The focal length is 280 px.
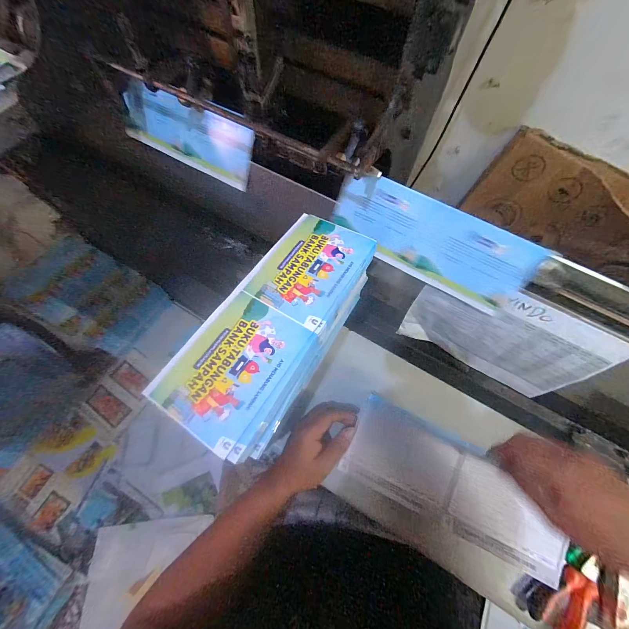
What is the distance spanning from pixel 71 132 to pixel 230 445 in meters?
0.633

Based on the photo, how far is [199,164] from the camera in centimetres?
53.1

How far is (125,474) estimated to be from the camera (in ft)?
3.334

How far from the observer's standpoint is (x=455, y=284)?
0.455 meters

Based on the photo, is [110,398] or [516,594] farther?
[110,398]

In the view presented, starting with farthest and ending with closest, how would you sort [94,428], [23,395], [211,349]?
[94,428] → [23,395] → [211,349]

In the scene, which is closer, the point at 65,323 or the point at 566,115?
the point at 566,115

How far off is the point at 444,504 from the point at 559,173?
83.7cm

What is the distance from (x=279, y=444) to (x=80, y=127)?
67.2 centimetres

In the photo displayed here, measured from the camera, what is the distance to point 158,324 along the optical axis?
1.291 metres

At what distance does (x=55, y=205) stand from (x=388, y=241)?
3.916 ft

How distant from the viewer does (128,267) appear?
1.110 m

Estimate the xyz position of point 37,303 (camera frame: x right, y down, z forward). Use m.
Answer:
(-0.972, -0.038, 0.970)

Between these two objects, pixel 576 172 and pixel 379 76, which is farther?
pixel 576 172

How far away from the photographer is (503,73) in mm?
652

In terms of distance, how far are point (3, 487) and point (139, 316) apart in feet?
2.327

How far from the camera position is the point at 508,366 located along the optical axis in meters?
0.519

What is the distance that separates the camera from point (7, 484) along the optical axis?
0.953 m

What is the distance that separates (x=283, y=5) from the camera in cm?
35.1

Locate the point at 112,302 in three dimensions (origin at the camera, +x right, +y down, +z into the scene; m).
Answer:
(-0.842, -0.050, 1.150)

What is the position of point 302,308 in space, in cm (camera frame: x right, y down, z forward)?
(-1.4, -0.8, 32.7)

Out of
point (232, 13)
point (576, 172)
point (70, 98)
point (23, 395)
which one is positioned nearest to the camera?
point (232, 13)

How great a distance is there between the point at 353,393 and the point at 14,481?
129.3 centimetres
